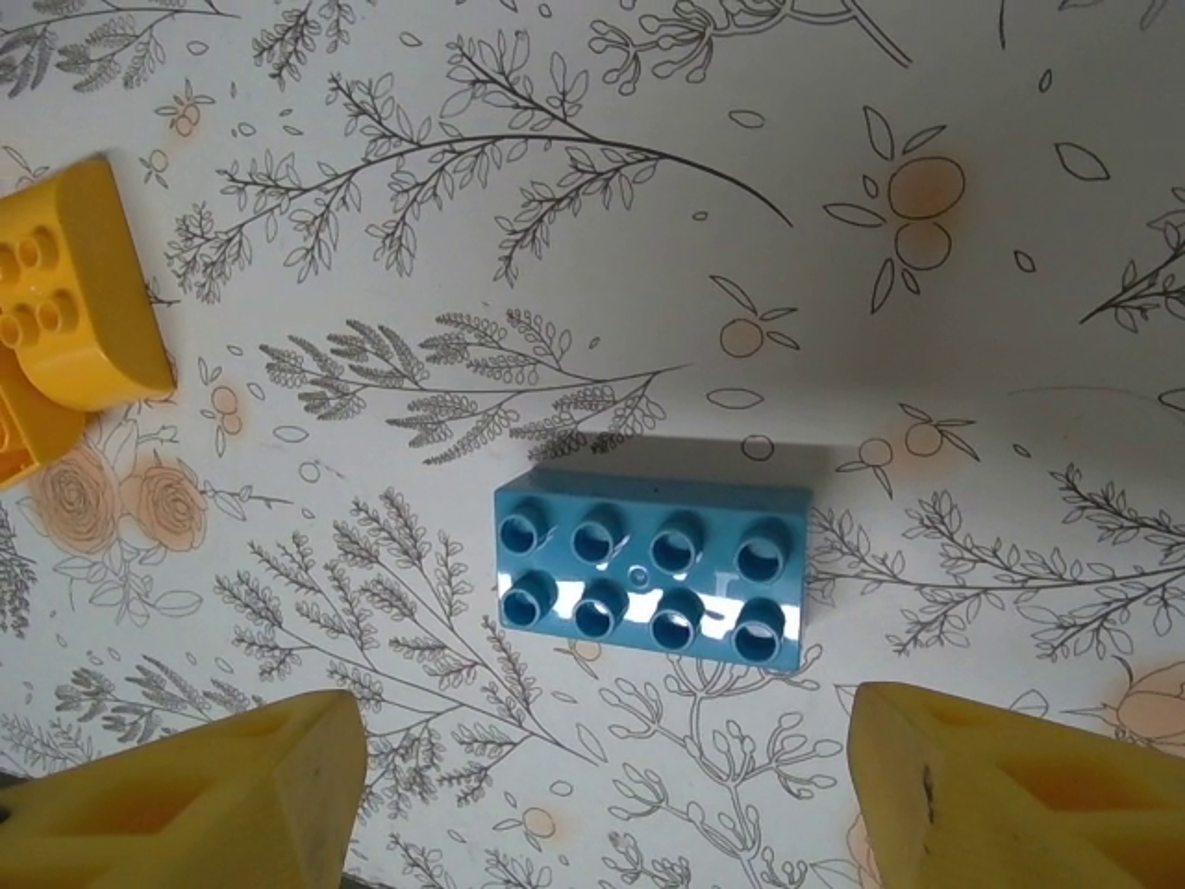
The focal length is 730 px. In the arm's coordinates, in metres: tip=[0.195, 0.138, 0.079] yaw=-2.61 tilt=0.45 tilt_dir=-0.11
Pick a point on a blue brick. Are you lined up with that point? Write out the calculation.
Blue brick: pixel (652, 575)
Spot straight below the gripper: (696, 584)
Offset right in the picture: about -0.009 m
Offset up in the picture: about 0.001 m
Picture right, in the arm's axes = (cos(yaw), sin(yaw)) = (cos(-2.61), sin(-2.61)) = (-0.862, -0.507)
Picture up, in the arm's axes = (-sin(yaw), cos(yaw)) = (0.507, -0.862)
Move = offset right * picture right + offset up * picture up = -0.009 * (-0.862, -0.507) + 0.001 * (0.507, -0.862) = (0.008, 0.004) m
New position = tip + move = (0.195, 0.138) + (0.008, 0.004) = (0.203, 0.142) m
Distance to move = sqrt(0.008^2 + 0.004^2) = 0.009 m
Lined up (within 0.02 m)? 0.009 < 0.02, so yes
